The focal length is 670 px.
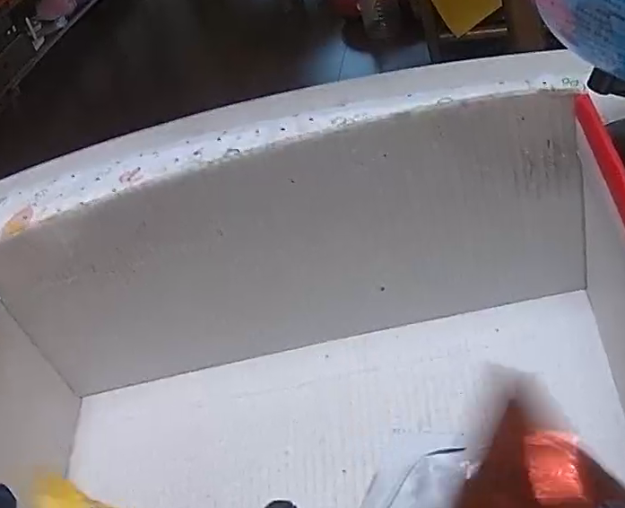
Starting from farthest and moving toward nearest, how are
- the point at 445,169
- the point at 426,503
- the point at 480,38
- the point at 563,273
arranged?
the point at 480,38
the point at 563,273
the point at 445,169
the point at 426,503

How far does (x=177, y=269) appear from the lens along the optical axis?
295mm

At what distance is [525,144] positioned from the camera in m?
0.250

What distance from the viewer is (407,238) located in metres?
0.282

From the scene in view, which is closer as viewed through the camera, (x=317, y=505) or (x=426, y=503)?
(x=426, y=503)

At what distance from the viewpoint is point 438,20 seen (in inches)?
74.05

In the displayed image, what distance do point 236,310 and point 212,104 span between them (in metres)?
2.144

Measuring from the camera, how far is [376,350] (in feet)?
1.016

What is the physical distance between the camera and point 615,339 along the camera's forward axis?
239 millimetres

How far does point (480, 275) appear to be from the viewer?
0.293m

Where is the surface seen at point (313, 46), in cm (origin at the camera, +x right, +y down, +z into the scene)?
(-2.0, -78.6, 246.4)

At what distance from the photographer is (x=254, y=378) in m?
0.321

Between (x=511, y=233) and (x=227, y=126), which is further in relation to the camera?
(x=227, y=126)

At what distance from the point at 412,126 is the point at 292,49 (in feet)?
7.762

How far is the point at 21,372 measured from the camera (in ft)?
1.003

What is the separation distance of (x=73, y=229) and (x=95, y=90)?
2.835 m

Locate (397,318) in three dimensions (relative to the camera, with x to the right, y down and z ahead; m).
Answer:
(0.040, 0.030, 0.311)

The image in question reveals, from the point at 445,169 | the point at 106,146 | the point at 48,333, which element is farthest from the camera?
the point at 106,146

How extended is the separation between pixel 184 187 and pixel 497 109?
12.6 centimetres

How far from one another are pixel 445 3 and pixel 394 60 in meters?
0.368

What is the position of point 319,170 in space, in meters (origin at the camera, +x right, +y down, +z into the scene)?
(0.002, -0.033, 0.264)

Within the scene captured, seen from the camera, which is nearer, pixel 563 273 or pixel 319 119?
pixel 563 273

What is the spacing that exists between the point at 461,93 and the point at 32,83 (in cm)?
338.8
